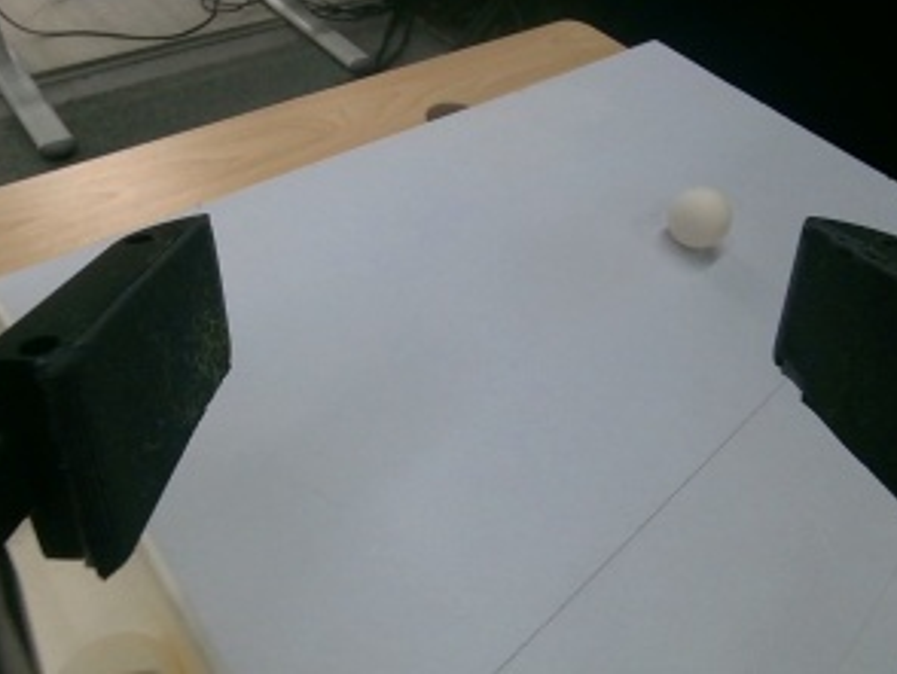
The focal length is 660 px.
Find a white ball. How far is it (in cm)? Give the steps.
Pixel: (700, 208)
Endpoints: (669, 218), (730, 218)
Size in the image = 730 - 669 = 61 px
True size: about 3.7 cm
Depth = focal length * true size / size in the image = 660 * 3.7 / 61 = 40.0 cm
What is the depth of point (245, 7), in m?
2.03
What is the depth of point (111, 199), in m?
0.42
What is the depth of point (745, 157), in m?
0.54
